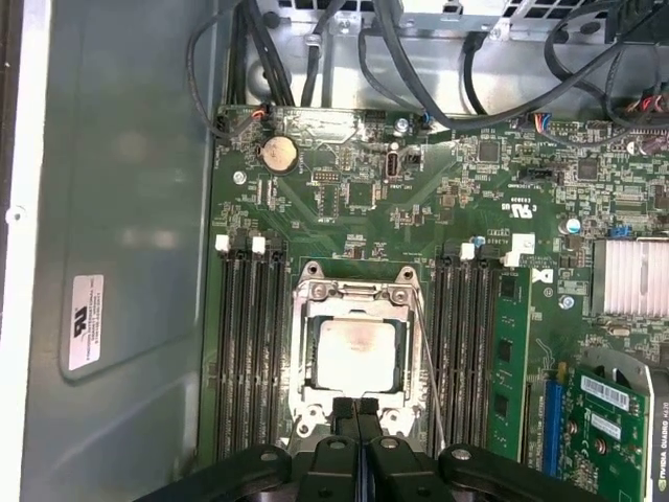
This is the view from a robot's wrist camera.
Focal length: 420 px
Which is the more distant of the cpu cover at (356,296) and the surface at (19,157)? The cpu cover at (356,296)
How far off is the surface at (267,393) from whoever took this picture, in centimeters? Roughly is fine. 24 cm
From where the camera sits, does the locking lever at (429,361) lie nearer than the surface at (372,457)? No
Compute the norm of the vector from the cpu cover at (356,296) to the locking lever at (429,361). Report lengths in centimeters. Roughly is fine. 6 cm
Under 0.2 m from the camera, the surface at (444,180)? No
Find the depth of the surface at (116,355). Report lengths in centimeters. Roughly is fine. 16 cm
